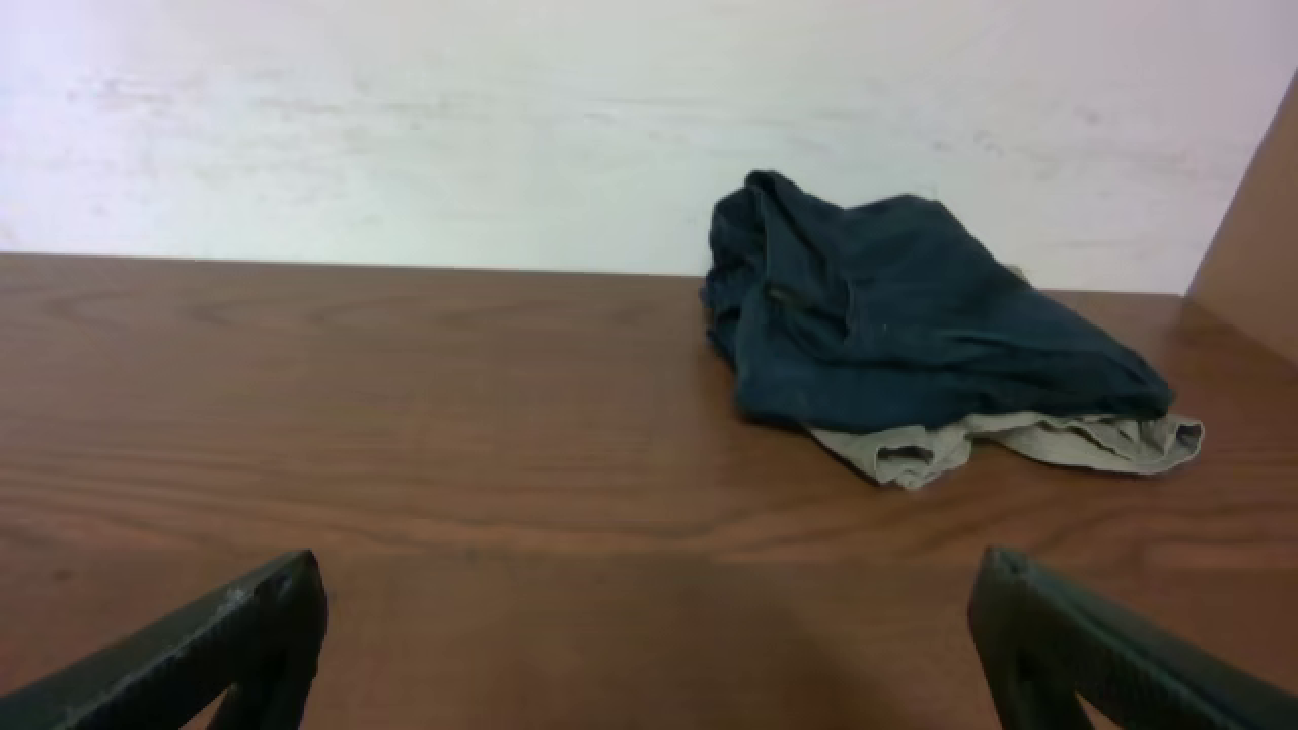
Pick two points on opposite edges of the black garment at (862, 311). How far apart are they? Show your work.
Actual span ≈ 27.7 cm
Edges: (704, 286), (1135, 354)
Apparent span = √((1135 - 704)² + (354 - 286)²) = 436 px
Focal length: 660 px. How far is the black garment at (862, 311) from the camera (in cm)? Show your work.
Depth = focal length × actual span / apparent span = 660 × 27.7 / 436 = 41.9 cm
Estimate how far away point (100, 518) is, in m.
0.33
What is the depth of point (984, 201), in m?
0.59
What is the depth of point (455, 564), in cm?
31.3
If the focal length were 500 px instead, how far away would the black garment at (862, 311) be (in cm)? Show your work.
Depth = focal length × actual span / apparent span = 500 × 27.7 / 436 = 31.8 cm
